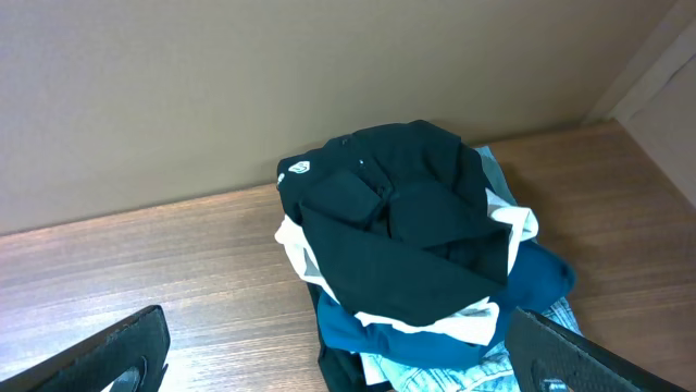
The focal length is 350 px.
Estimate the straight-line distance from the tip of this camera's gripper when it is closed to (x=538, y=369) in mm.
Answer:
48

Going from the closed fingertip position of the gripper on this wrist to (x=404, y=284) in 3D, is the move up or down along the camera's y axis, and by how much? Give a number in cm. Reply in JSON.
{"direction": "down", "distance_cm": 4.2}

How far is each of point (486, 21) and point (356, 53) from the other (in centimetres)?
14.6

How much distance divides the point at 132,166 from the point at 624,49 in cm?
66.9

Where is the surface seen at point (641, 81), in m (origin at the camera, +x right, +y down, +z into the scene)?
(0.418, -0.161, 0.492)

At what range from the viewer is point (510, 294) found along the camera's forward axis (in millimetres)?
337

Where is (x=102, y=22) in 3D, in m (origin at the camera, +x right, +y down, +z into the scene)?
(-0.219, -0.157, 0.316)

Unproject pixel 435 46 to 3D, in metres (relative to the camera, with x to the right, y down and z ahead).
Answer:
(0.103, -0.168, 0.397)

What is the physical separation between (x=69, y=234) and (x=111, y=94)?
0.302 meters

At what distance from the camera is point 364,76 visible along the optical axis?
419 millimetres

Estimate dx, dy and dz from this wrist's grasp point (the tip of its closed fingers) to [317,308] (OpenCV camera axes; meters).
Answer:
(-0.033, 0.100, 0.324)

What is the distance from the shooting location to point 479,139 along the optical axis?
563 mm

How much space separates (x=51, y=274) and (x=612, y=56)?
837mm

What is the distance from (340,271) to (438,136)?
0.567ft

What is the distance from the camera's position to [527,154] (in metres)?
0.544

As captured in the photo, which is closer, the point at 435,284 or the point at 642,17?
the point at 435,284

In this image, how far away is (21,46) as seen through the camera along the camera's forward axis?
324mm

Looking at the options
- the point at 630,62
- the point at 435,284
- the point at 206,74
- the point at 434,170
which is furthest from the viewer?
the point at 630,62

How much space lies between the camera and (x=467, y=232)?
0.317m

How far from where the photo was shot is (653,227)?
0.457m

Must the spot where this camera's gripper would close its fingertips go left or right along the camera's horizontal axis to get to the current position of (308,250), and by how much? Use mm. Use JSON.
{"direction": "left", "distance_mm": 37}

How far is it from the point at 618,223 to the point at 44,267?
2.689 feet

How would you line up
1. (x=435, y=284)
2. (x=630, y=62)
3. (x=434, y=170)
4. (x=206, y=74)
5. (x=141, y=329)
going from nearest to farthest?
(x=141, y=329) < (x=435, y=284) < (x=434, y=170) < (x=206, y=74) < (x=630, y=62)

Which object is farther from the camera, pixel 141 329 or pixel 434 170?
pixel 434 170

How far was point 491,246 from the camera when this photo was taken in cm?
32.4

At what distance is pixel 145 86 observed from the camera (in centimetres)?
38.0

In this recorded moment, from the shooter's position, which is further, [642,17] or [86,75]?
[642,17]
